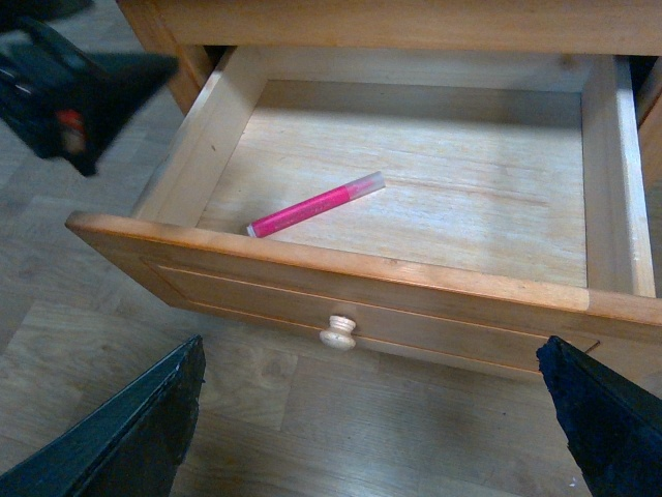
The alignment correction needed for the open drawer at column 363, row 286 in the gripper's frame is 0.9 cm to the right and 6.0 cm down.
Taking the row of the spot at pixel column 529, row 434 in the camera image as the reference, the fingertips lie above it.
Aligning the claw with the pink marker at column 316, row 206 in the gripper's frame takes 2.2 cm to the left and 7.5 cm down.
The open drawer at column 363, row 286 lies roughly 12.8 cm from the fingertips.
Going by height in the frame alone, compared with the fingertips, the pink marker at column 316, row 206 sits higher.
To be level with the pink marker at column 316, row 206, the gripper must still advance 25.6 cm.
